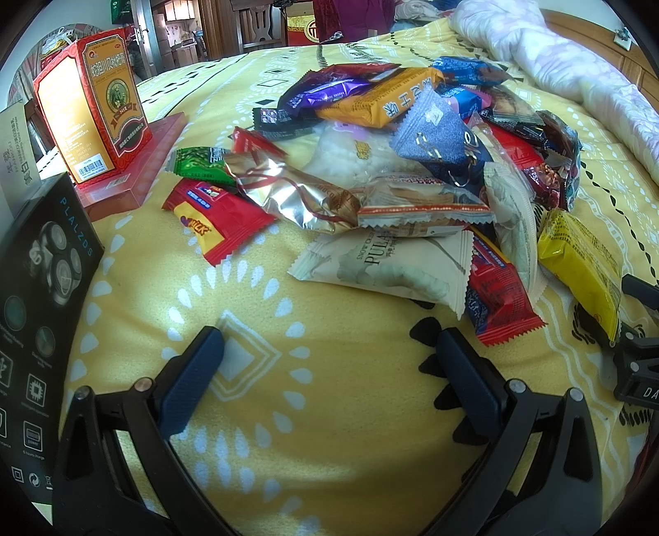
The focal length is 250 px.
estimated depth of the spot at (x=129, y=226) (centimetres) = 14.0
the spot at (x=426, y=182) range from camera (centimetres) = 10.4
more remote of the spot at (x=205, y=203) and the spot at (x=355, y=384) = spot at (x=205, y=203)
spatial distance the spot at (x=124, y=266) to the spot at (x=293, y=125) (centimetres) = 17.1
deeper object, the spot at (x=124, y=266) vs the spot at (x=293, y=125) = spot at (x=293, y=125)
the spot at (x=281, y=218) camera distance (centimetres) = 11.8
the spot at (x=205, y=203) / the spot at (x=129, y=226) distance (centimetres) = 7.9
